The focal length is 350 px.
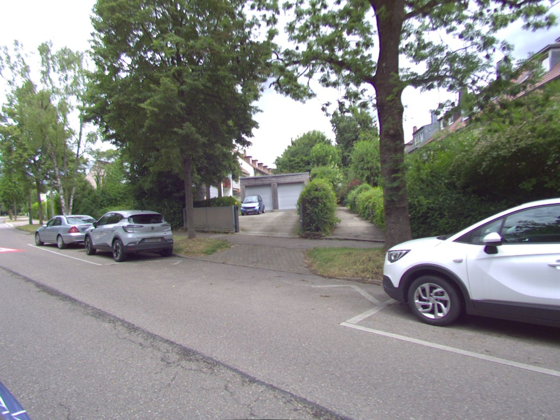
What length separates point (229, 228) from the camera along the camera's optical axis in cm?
1785

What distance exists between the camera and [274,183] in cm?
2997

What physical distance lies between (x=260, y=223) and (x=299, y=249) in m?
10.1

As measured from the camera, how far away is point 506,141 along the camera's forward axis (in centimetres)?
910

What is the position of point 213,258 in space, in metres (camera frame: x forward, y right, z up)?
(11.31, -2.16, -1.52)

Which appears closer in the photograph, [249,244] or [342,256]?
[342,256]

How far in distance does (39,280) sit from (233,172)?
1250 centimetres

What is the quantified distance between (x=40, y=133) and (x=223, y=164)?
15.6m

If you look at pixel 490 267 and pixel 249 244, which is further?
pixel 249 244

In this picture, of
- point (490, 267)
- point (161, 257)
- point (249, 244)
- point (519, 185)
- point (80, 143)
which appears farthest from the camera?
point (80, 143)

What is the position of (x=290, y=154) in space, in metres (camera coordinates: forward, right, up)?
(39.26, 1.19, 6.02)

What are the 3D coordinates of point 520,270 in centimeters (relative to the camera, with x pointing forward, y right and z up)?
(389, 261, -64)

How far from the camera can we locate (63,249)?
47.3ft

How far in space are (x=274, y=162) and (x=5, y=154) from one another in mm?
27408

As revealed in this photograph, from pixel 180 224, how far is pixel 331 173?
1716cm

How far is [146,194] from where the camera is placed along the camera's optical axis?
22239 millimetres

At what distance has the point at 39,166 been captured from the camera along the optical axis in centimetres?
3275

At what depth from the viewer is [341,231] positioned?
15.7m

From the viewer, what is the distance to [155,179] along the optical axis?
19.7 meters

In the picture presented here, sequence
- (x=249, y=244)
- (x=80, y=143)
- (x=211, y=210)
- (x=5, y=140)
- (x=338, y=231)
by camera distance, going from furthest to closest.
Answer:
1. (x=5, y=140)
2. (x=80, y=143)
3. (x=211, y=210)
4. (x=338, y=231)
5. (x=249, y=244)

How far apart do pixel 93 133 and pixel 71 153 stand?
3.05 meters

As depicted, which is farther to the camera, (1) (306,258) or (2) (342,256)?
(1) (306,258)

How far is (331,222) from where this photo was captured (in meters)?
15.5
